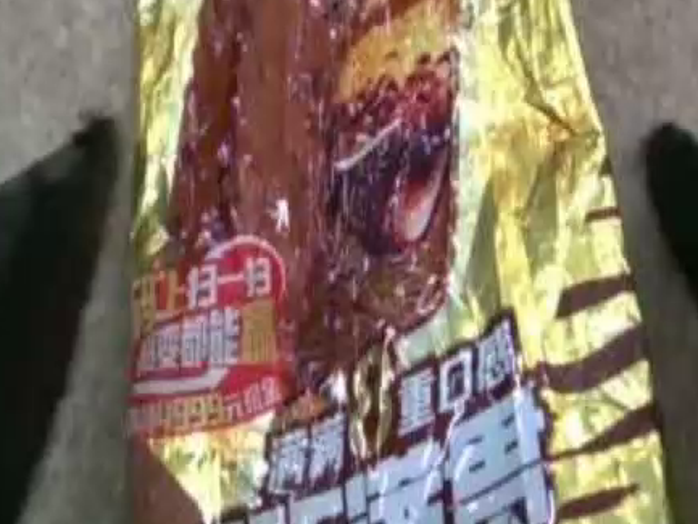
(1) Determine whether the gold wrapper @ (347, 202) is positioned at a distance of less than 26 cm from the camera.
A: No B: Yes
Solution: B
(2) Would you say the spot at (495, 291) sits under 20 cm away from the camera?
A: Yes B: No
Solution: A
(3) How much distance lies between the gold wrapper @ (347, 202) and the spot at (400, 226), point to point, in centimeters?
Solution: 0.8 cm.
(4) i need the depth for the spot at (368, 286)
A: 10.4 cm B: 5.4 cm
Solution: A
